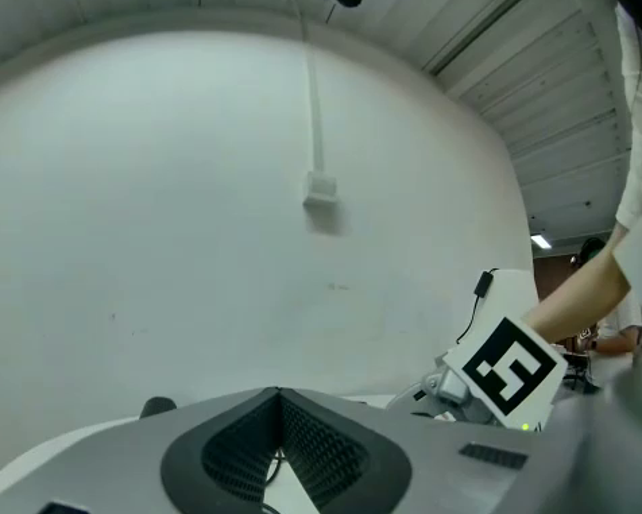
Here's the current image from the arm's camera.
- Straight-line distance, point (166,408) to point (138,319) in millimeters? Tell me briefly.
- Straight line: 225 mm.
- How much distance separates the camera from point (166,408) in millimeters? Tell me briefly.
- 232 mm from the camera.
- How far away does point (138,319) sit from the point where this was shot in millimeters? Answer in a sentence.
- I'd estimate 336 mm.
- closest to cam between point (182,235) and point (335,333)? Tell me briefly.
- Looks like point (182,235).
- For this image, determine the depth of point (430,274). In millimeters, please. Tell me briefly.
- Maybe 721 mm.
